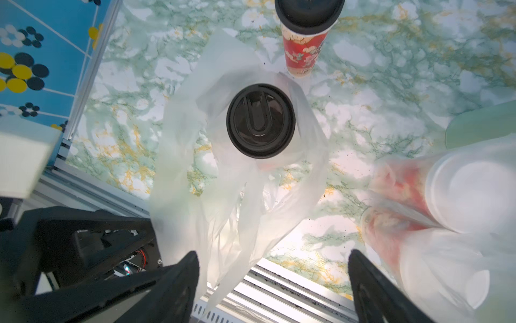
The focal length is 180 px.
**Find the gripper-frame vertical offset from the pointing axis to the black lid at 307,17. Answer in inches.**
Move the gripper 5.3 inches up.

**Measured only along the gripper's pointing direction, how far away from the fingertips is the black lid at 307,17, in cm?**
20.9 centimetres or so.

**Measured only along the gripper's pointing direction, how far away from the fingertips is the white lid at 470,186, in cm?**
9.9 centimetres or so.

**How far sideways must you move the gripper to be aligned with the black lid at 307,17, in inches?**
Approximately 1.8 inches to the right.

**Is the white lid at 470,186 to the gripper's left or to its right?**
That's right.

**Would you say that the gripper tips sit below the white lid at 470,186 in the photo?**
Yes.

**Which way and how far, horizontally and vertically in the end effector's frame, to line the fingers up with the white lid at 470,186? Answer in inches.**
It's 8.5 inches to the right and 1.0 inches down in the gripper's frame.

